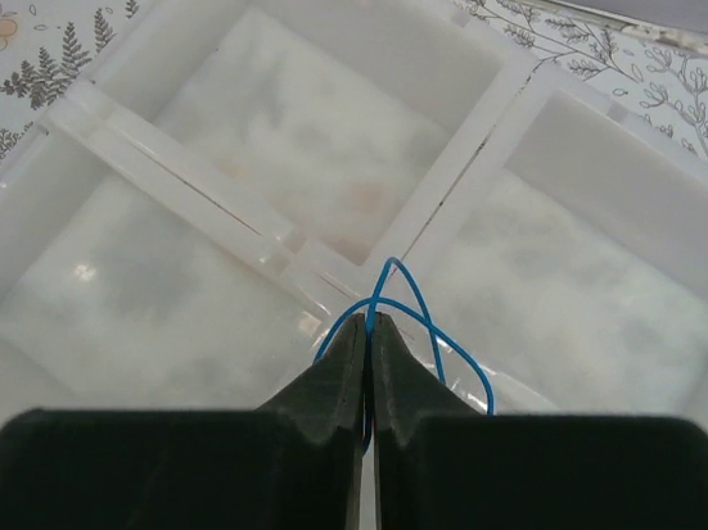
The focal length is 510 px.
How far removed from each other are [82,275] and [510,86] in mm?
221

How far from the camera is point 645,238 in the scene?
23.7cm

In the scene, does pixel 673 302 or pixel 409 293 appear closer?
pixel 409 293

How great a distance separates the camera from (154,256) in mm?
260

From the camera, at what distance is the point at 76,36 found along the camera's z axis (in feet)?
0.940

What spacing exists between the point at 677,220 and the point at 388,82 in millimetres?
152

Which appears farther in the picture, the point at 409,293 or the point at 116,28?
the point at 116,28

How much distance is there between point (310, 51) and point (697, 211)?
0.206 meters

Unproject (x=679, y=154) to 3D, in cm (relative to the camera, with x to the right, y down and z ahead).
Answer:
(12.5, -4.2, 18.7)

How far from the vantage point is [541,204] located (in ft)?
0.857

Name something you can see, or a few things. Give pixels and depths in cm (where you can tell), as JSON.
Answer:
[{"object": "tray divider", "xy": [282, 236], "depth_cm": 18.4}, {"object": "blue cable", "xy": [449, 339]}]

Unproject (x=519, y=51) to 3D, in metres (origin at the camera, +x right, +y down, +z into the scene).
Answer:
(0.066, -0.084, 0.196)

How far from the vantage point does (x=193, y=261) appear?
259 mm

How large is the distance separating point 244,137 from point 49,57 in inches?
4.81

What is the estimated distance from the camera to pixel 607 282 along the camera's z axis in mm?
254

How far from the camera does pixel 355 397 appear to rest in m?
0.087

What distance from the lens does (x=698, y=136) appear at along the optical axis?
27.1 centimetres

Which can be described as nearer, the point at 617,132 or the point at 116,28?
the point at 617,132
